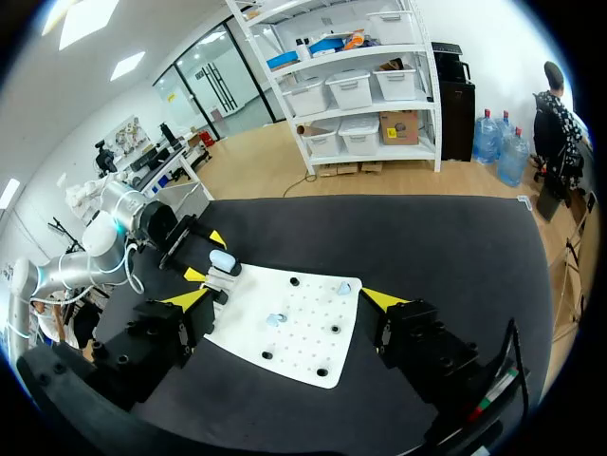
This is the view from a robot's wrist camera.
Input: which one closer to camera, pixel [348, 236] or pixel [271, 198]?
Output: pixel [348, 236]
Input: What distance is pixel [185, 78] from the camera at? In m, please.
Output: 3.0
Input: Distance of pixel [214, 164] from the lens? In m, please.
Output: 3.2
